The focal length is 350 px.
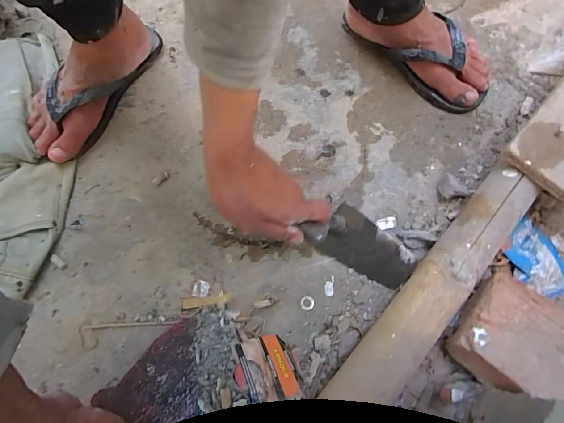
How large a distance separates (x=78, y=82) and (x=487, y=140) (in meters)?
0.557

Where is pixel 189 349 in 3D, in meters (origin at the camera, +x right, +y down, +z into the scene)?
(-0.103, 0.153, 0.387)

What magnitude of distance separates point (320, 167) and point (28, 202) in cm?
38.9

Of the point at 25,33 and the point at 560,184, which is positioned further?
the point at 25,33

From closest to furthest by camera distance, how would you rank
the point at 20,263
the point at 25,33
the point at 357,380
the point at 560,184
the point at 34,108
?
the point at 357,380 < the point at 560,184 < the point at 20,263 < the point at 34,108 < the point at 25,33

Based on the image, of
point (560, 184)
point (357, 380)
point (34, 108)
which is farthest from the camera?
point (34, 108)

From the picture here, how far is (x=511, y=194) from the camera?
0.389 metres

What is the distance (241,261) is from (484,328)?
268mm

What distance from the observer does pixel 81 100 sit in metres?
0.468

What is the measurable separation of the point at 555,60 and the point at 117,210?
674 mm

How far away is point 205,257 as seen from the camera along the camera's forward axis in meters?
0.438

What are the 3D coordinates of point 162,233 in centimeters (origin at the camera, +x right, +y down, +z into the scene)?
(-15.5, 2.8, 45.2)

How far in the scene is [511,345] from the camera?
1.089ft

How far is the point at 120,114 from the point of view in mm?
522

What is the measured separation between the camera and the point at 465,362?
0.356 m

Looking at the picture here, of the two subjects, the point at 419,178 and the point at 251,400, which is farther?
the point at 419,178

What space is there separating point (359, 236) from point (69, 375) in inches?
14.19

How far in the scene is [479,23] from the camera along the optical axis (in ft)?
1.839

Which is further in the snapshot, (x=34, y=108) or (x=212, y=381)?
(x=34, y=108)

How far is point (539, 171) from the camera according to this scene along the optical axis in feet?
1.249

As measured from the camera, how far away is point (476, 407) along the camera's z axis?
340 millimetres

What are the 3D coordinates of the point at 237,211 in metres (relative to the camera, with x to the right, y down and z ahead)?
(-0.039, 0.000, 0.310)
